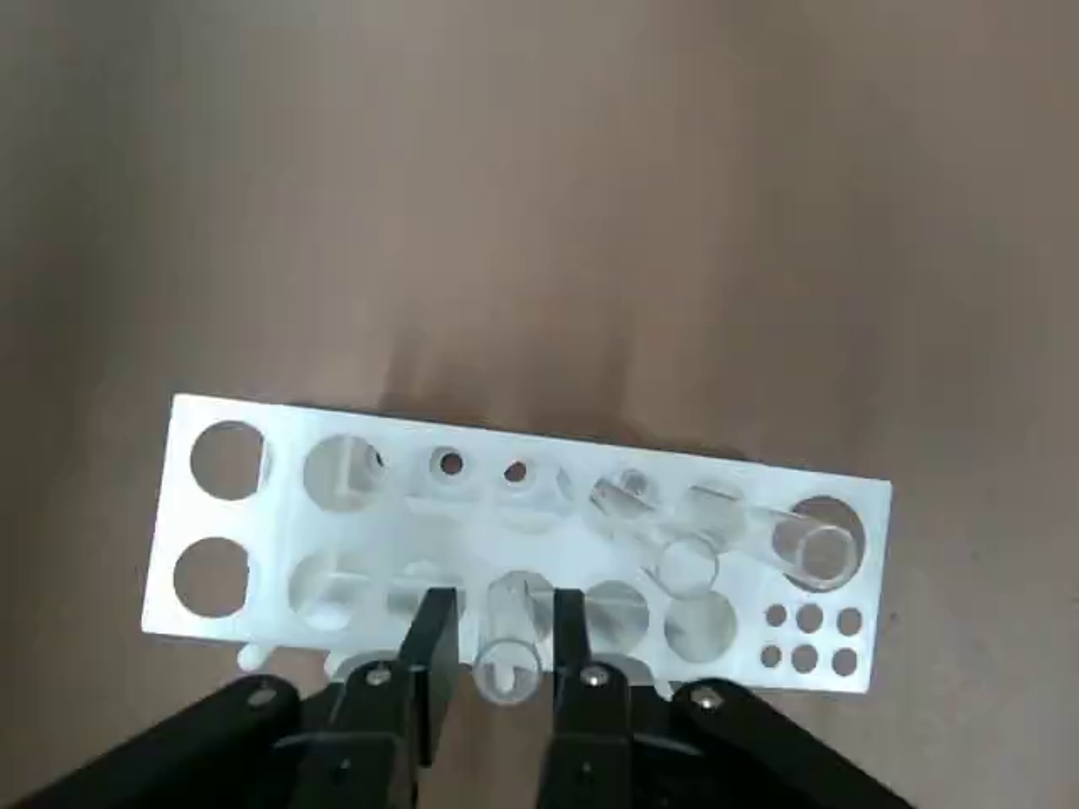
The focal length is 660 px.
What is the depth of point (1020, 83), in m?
0.315
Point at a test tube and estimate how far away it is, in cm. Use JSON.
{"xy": [504, 658], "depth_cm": 16.6}
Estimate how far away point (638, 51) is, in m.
0.297
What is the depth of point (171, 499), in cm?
18.6
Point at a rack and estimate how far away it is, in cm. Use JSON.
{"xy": [221, 519], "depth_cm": 18.7}
